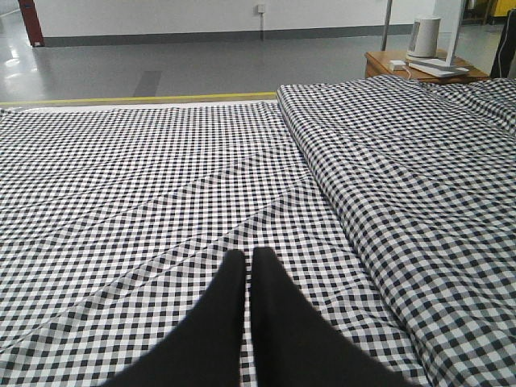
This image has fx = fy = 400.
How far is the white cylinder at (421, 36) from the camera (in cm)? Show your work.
Real size ≈ 11.3 cm
Edges: (412, 35), (437, 39)
Apparent size = sqrt((437 - 412)^2 + (39 - 35)^2) = 25 px
Depth = focal length * real size / apparent size = 400 * 11.3 / 25 = 180.8 cm
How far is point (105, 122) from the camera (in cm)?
135.2
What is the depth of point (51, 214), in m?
0.895
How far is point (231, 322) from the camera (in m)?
0.077
